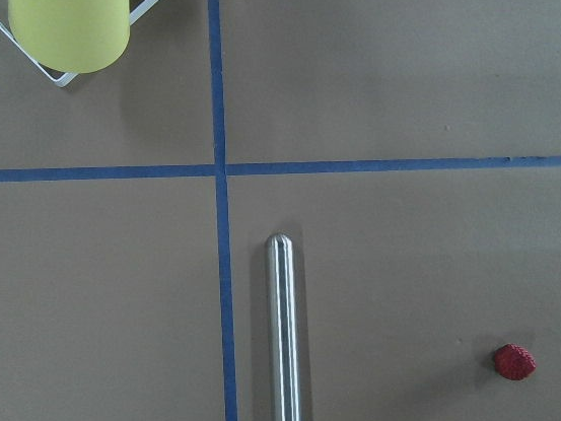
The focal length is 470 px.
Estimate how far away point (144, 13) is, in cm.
39.9
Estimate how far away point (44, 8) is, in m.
0.264
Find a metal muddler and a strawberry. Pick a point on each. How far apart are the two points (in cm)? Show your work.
Metal muddler: at (281, 349), depth ≈ 39.0 cm
Strawberry: at (514, 363), depth ≈ 40.2 cm
Offset in the image plane ≈ 20.1 cm
Depth offset = 40.2 - 39.0 = 1.2 cm
Total distance = sqrt(offset in the image plane^2 + depth offset^2) = sqrt(20.1^2 + 1.2^2) = 20.1 cm
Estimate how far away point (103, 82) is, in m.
0.393
